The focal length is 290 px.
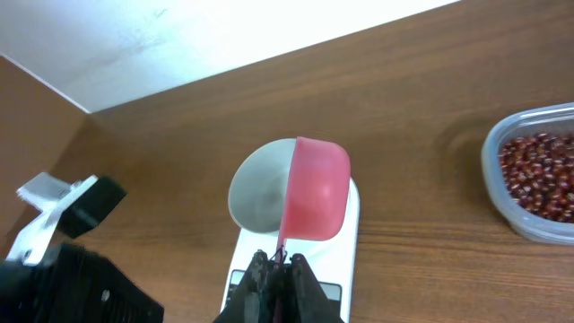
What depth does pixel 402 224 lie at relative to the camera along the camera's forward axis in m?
0.324

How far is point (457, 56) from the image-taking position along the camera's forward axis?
1.373 ft

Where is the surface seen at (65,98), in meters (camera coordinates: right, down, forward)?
(-0.678, -0.194, 0.891)

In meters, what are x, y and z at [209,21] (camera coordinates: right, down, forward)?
(-0.154, -0.284, 0.593)

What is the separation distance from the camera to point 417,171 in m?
0.351

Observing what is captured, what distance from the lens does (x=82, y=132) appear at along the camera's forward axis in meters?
0.889

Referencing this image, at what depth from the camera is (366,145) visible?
0.404 meters

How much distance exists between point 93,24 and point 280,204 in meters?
0.622

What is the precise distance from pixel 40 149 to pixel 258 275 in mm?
1013

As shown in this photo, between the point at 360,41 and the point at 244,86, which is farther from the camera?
the point at 244,86

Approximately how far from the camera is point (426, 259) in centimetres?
29.5

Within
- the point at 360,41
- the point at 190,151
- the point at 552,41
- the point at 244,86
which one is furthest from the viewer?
the point at 244,86

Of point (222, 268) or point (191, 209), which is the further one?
point (191, 209)

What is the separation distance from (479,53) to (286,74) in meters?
0.322

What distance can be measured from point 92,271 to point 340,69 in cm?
46.2

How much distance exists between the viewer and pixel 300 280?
0.072 meters

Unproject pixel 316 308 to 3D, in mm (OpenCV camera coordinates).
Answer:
(7, 31, 60)

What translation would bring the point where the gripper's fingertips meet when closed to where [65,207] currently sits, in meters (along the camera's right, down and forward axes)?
(-0.154, -0.002, 0.109)

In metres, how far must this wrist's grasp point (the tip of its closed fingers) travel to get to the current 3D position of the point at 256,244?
0.277

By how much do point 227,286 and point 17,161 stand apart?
2.557 feet

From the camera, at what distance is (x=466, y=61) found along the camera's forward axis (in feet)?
1.337

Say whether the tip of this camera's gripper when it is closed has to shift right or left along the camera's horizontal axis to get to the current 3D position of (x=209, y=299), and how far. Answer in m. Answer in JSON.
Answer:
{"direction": "left", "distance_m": 0.098}

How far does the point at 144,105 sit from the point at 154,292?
0.539 metres

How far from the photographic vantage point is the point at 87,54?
0.726 m

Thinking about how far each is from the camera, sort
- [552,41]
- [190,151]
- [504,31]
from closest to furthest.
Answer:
[552,41], [504,31], [190,151]

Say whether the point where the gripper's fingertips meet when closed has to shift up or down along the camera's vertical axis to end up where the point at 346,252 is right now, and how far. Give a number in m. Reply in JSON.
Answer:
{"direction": "down", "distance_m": 0.063}
